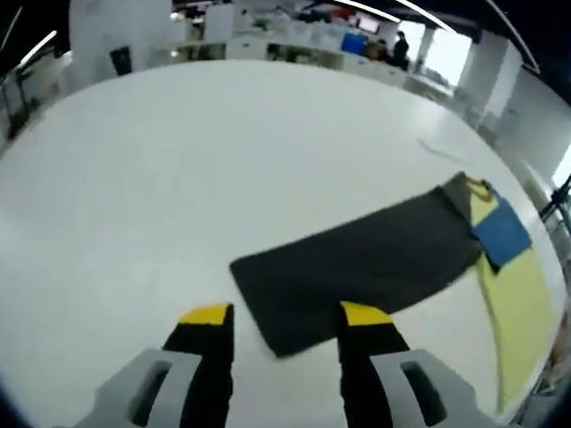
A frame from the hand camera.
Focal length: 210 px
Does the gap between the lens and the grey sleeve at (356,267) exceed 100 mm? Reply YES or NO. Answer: YES
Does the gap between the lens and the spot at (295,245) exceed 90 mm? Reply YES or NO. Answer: YES
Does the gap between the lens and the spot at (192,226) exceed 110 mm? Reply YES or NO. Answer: YES
